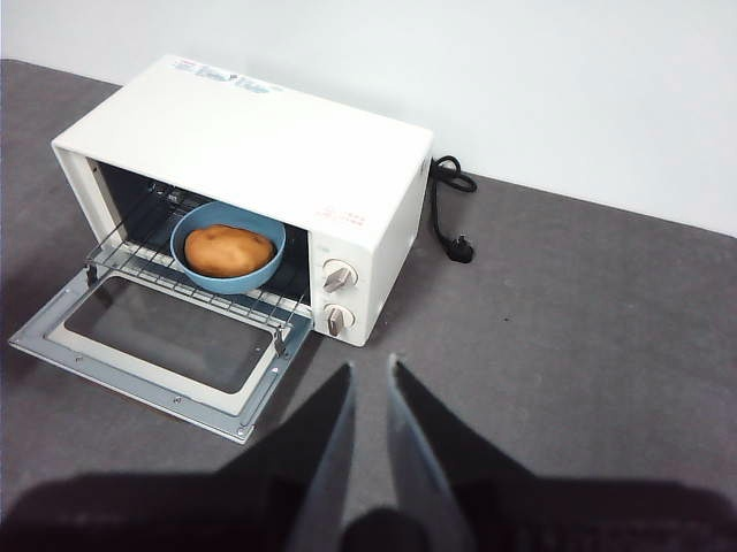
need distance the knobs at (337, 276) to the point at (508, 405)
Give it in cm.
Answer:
26.6 centimeters
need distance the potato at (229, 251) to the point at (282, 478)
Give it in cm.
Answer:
50.5 centimeters
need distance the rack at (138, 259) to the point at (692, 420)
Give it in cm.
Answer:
70.8 centimeters
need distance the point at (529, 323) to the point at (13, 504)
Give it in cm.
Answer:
60.5 centimeters
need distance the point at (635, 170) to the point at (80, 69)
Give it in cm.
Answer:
98.4 centimeters
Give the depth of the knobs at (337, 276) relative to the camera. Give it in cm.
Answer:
51.1 centimeters
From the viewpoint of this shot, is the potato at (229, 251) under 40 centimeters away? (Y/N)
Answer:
N
